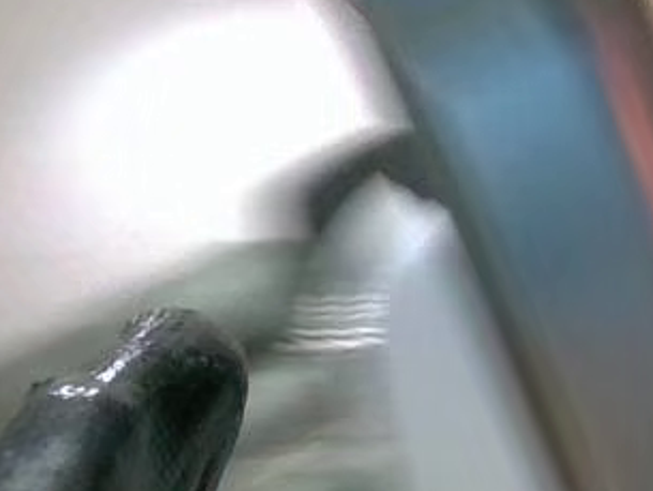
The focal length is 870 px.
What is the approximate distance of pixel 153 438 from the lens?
0.079 meters

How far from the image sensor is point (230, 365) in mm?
99

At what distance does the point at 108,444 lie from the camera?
0.071m

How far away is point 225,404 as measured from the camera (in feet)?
0.320

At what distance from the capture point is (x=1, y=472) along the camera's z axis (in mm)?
68

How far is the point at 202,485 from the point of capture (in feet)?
0.302
